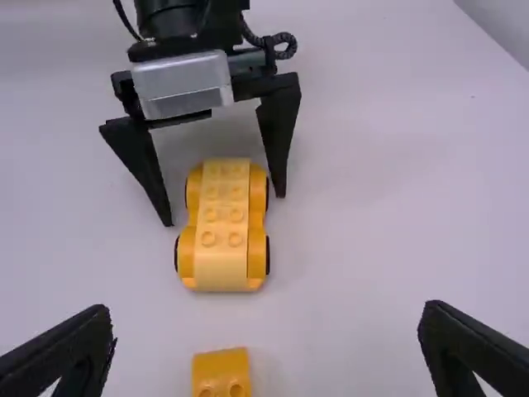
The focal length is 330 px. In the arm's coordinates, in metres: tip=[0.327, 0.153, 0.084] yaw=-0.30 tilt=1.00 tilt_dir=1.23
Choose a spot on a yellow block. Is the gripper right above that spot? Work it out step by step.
Yellow block: pixel (221, 373)
Spot straight below the gripper: (255, 360)
Error right in the image: about -0.019 m
Error up in the image: about -0.008 m
Image right, in the arm's axes = (cos(yaw), sin(yaw)) = (cos(-0.30), sin(-0.30)) = (0.955, -0.296)
Image up, in the arm's axes = (-sin(yaw), cos(yaw)) = (0.296, 0.955)
Move = error right * image right + error up * image up = -0.019 * (0.955, -0.296) + (-0.008) * (0.296, 0.955) = (-0.021, -0.002) m
Goal = tip + move = (0.327, 0.153) + (-0.021, -0.002) = (0.306, 0.151) m
Length of the move = sqrt((-0.021)^2 + (-0.002)^2) = 0.021 m
Lined up (within 0.02 m)? 0.021 >= 0.02, so no
